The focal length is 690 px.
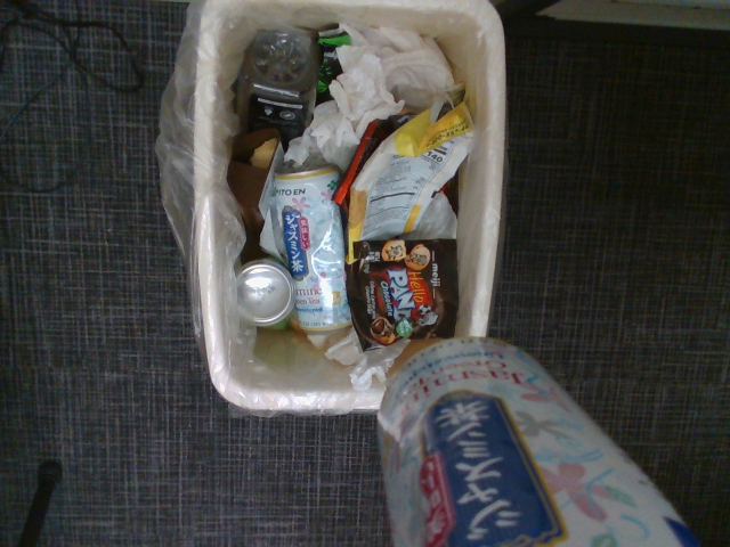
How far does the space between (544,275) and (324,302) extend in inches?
20.93

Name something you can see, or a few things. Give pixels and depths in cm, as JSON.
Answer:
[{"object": "grey carpet", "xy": [616, 205], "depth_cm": 101.7}]

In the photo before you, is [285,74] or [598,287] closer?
[285,74]

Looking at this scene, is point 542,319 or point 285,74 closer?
point 285,74

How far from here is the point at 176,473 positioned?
101.5 centimetres

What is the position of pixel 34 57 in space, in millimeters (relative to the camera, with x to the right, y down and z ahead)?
(-409, -260, 862)

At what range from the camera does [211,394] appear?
0.989 meters

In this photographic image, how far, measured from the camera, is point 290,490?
3.405ft

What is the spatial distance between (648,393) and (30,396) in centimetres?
91.6

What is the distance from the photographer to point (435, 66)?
541 mm

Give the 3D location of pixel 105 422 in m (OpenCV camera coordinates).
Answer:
(-0.369, 0.219, 0.986)

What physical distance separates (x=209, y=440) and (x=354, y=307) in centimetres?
51.5

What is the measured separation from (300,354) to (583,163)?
0.591m

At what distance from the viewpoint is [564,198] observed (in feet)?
3.307

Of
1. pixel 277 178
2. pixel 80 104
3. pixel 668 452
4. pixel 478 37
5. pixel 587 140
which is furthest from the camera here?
pixel 668 452

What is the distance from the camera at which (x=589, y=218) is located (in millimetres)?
1017

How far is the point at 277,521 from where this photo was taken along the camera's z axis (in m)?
1.050

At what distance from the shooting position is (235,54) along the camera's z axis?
1.716 feet
